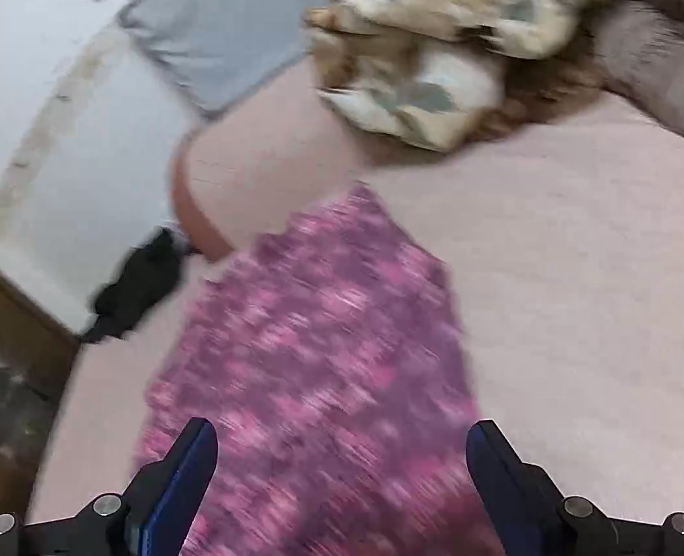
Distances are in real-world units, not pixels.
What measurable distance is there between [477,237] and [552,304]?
0.438 ft

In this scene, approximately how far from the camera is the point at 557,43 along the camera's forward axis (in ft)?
1.286

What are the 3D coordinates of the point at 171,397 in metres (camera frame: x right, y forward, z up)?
(-0.241, 0.506, -0.163)

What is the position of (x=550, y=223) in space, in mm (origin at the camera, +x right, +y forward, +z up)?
(211, 364, 60)

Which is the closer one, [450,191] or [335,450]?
[335,450]

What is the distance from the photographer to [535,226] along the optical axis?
37.4 centimetres

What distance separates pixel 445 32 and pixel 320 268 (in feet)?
1.203

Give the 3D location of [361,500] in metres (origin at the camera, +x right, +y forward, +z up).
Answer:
(0.016, 0.274, -0.170)

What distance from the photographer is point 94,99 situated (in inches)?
35.02

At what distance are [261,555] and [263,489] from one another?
6.5 centimetres

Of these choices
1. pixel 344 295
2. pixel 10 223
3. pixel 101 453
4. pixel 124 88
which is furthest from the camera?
pixel 10 223

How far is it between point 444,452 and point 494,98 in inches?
18.38

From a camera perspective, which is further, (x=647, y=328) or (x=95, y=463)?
(x=95, y=463)

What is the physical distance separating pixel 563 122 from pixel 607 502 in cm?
47.3

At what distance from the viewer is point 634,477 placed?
17.3 cm

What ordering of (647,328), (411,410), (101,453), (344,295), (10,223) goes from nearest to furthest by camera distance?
(647,328), (411,410), (344,295), (101,453), (10,223)

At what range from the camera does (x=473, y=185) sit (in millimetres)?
484

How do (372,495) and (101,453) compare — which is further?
(101,453)

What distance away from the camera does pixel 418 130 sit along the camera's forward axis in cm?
54.1

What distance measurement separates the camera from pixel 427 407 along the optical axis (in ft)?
0.984

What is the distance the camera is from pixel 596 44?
0.444 meters

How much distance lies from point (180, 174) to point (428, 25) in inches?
24.21

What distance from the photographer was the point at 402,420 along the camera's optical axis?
310 mm
